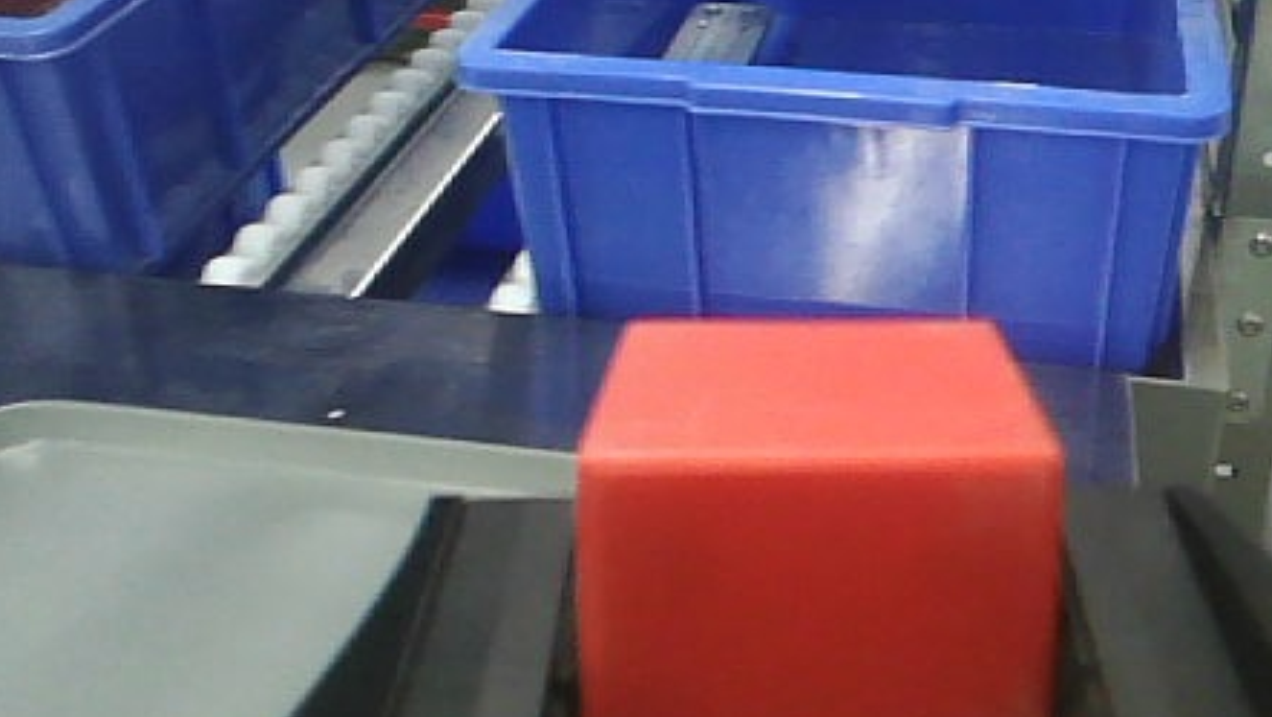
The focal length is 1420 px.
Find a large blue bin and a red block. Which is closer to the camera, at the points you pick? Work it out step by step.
Large blue bin: pixel (988, 99), depth ≈ 60.1 cm
Red block: pixel (821, 522), depth ≈ 9.4 cm
Compare the depths: 9.4 < 60.1
Closer: red block
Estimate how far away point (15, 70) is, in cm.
68.4
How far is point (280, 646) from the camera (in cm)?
48.4
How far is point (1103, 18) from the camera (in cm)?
101.6
